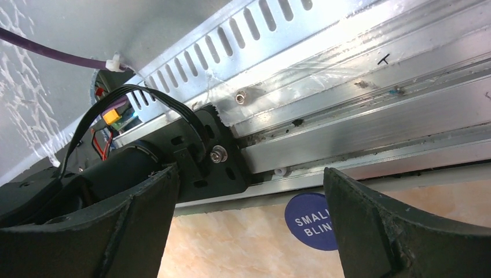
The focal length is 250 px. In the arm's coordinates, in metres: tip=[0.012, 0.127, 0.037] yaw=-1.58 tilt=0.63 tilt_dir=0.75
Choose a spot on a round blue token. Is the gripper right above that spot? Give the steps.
Round blue token: at (307, 218)
Where the gripper would land: (270, 149)
Error right in the image ≈ 0.032 m
Error up in the image ≈ -0.047 m
Image right, in the arm's axes = (cos(yaw), sin(yaw)) = (cos(-1.58), sin(-1.58)) = (-0.009, -1.000)
Image up, in the arm's axes = (-sin(yaw), cos(yaw)) = (1.000, -0.009)
Move = error right · image right + error up · image up = 0.032 · (-0.009, -1.000) + (-0.047) · (1.000, -0.009) = (-0.047, -0.032) m
Goal = tip + move = (0.012, 0.127) + (-0.047, -0.032) = (-0.035, 0.095) m
Length of the move = √((-0.047)² + (-0.032)²) = 0.057 m
Lined up (within 0.02 m)? 0.057 ≥ 0.02, so no
